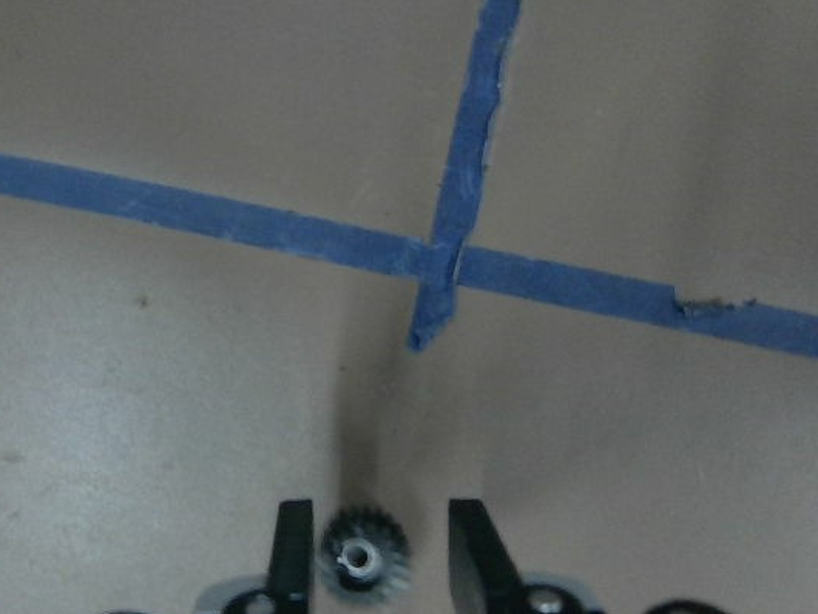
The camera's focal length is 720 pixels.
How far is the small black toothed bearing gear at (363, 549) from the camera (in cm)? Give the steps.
Actual size ≈ 2.4 cm
Edges: (363, 508), (363, 602)
Size in the image = 602 - 508 = 94 px
Distance from the camera = focal length * actual size / size in the image = 720 * 2.4 / 94 = 18.4 cm
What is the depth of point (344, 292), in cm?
17.6
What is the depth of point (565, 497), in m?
0.176
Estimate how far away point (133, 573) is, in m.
0.182
